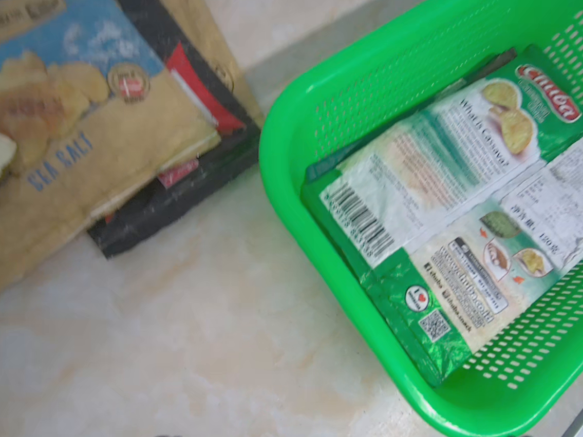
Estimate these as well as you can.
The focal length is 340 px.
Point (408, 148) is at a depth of 29 cm.
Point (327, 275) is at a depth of 21 cm.
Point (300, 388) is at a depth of 28 cm.
